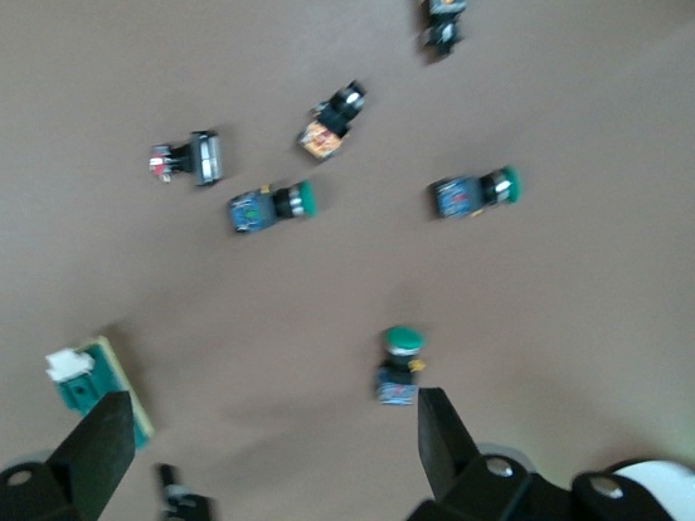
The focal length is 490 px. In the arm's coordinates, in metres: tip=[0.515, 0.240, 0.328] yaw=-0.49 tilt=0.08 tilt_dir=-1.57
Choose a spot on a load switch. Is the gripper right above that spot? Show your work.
Load switch: at (252, 212)
Where the gripper would land: (281, 220)
Error right in the picture ~ -0.026 m
Error up in the picture ~ 0.013 m
Picture right, in the arm's axes = (cos(yaw), sin(yaw)) = (cos(-0.49), sin(-0.49)) = (0.882, -0.471)
Picture up, in the arm's axes = (-sin(yaw), cos(yaw)) = (0.471, 0.882)
Move = error right * picture right + error up * picture up = -0.026 * (0.882, -0.471) + 0.013 * (0.471, 0.882) = (-0.017, 0.024) m
Target = tip + move = (0.515, 0.240) + (-0.017, 0.024) = (0.498, 0.264) m
Length of the move = sqrt((-0.017)**2 + 0.024**2) = 0.029 m
Lined up (within 0.02 m)? 0.029 >= 0.02, so no
